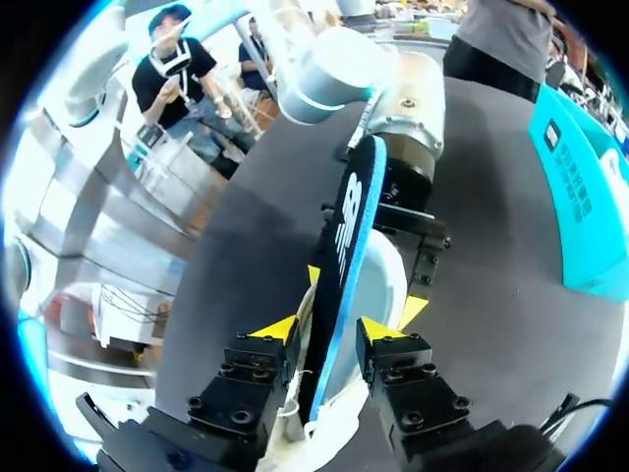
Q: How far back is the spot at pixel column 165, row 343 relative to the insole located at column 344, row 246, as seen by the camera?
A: Approximately 7.1 inches.
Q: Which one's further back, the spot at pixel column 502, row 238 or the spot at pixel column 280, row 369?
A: The spot at pixel column 502, row 238.
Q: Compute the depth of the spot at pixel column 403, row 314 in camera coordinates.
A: Approximately 6.7 inches.
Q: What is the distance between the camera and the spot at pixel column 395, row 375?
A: Approximately 2.7 inches.
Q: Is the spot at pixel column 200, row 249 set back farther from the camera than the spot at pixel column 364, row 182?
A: Yes.
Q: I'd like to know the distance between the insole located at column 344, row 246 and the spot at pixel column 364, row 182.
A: Approximately 1.3 inches.
